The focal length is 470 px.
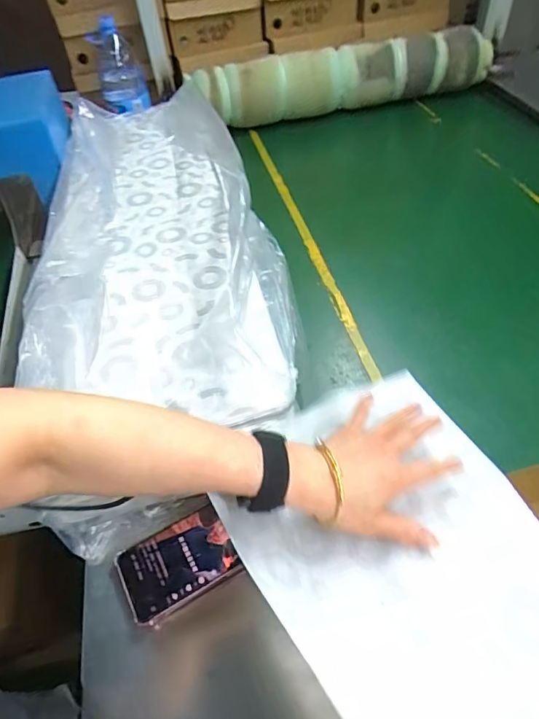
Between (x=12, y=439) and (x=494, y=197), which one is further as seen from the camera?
(x=494, y=197)

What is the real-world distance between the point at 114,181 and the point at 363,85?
77.5 cm

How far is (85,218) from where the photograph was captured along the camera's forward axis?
0.804 m

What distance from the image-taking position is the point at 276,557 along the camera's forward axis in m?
0.370

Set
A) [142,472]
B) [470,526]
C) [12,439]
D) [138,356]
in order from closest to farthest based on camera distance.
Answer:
1. [12,439]
2. [142,472]
3. [470,526]
4. [138,356]

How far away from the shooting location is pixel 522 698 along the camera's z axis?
0.312 meters

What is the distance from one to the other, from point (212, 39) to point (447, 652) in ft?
5.022

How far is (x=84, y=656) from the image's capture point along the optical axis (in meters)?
0.440

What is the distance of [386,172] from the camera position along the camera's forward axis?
4.377 feet

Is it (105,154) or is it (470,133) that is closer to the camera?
(105,154)

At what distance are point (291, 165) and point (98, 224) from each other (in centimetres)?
73.6

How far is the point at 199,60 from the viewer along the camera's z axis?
1.367 m

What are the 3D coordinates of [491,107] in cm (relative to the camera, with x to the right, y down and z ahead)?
(60.5, -68.7, 127.1)

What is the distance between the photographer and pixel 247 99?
1225mm

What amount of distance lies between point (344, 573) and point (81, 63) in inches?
55.03

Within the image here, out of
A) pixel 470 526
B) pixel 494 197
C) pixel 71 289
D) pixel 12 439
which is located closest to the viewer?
pixel 12 439

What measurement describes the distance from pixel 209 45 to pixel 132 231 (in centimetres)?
90.2

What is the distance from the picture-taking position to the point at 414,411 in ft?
1.475

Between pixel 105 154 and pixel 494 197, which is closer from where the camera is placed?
pixel 105 154

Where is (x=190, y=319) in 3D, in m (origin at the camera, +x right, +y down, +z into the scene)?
(-0.103, -0.053, 0.609)

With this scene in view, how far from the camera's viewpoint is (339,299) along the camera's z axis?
77.3 cm

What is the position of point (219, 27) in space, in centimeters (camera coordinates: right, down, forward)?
(-14.4, -95.5, 134.0)

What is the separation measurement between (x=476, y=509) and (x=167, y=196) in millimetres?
714
